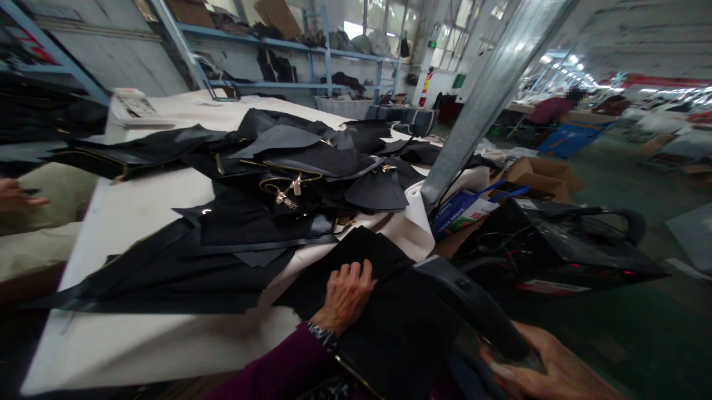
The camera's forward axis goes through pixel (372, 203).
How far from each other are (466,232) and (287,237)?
0.848 m

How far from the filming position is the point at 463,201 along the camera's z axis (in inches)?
33.52

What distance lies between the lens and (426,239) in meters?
0.428

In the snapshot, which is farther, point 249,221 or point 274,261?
point 249,221

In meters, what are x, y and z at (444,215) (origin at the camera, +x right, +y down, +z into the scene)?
(0.377, 0.083, 0.899)

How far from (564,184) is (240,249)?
2.038 m

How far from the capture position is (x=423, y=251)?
0.446 metres

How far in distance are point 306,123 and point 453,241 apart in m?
0.953

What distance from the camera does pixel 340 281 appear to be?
0.308m

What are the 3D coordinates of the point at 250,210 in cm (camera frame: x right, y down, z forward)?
(-25.6, 2.1, 36.5)

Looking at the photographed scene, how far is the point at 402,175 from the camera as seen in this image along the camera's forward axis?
60.7 cm

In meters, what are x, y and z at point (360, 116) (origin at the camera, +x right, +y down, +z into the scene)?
(-0.223, -2.249, 3.347)

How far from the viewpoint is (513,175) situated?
5.121 feet

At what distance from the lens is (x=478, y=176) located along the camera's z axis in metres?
0.939

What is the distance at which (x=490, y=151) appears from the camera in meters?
1.685

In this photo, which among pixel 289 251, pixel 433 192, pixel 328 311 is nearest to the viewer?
pixel 328 311

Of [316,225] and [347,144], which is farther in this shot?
[347,144]

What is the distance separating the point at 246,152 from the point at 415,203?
0.462 m

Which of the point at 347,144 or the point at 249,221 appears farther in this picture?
the point at 347,144

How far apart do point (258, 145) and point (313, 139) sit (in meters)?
0.158

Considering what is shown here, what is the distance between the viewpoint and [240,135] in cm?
66.2

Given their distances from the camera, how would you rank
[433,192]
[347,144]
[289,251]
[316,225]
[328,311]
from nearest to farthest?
[328,311], [289,251], [316,225], [433,192], [347,144]

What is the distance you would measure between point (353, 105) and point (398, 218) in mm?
3547
